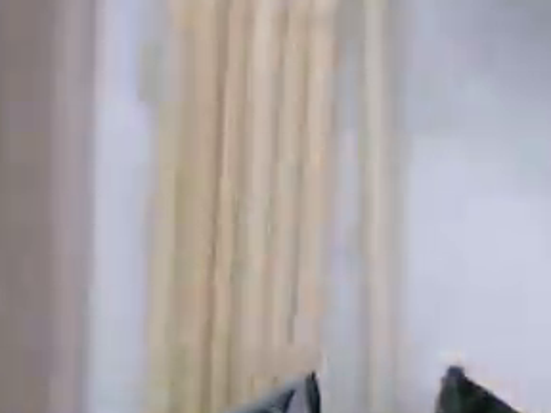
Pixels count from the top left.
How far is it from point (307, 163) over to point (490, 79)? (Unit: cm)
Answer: 3.8
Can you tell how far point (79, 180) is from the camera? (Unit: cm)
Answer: 18.2
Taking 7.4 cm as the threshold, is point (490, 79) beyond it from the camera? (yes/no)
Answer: Yes.
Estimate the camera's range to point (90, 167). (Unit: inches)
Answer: 7.2
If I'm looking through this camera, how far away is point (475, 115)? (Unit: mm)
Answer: 156
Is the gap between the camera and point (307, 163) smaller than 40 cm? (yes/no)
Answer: Yes.
